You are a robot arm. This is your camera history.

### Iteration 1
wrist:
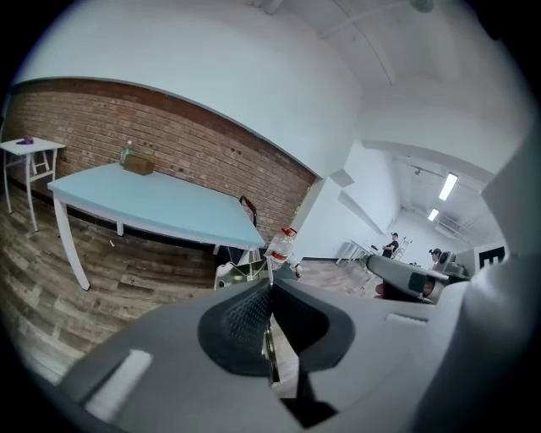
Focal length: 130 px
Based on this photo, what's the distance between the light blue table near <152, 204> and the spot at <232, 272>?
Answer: Roughly 647 millimetres in a straight line.
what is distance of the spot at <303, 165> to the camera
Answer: Maybe 1371 millimetres.
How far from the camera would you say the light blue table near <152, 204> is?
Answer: 484 millimetres.
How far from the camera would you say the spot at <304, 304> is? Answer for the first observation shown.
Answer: Estimated at 68 millimetres.

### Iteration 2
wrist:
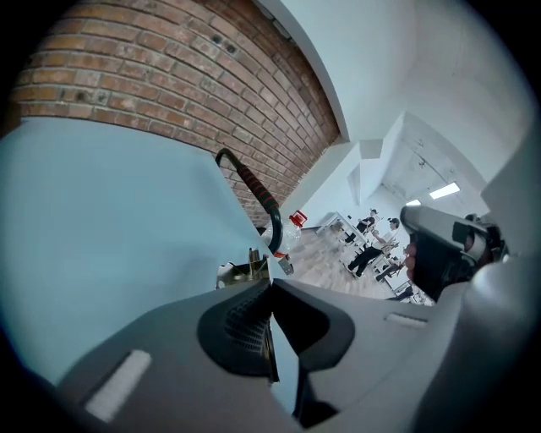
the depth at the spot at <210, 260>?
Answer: I'd say 195 millimetres.
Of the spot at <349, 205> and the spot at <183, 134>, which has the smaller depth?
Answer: Should be the spot at <183, 134>.
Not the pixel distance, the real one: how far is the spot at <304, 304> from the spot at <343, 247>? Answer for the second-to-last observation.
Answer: The distance is about 3445 millimetres.
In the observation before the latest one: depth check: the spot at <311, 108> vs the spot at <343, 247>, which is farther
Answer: My answer is the spot at <343, 247>.
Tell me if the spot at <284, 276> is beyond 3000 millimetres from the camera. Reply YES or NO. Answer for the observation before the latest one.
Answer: NO.
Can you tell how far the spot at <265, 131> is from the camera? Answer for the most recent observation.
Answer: I'd say 626 millimetres.
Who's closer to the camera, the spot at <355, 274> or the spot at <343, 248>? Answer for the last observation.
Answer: It looks like the spot at <355, 274> is nearer.
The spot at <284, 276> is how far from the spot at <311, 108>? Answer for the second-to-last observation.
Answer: That's roughly 1883 millimetres.
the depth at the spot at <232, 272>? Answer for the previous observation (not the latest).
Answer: Looks like 125 millimetres.
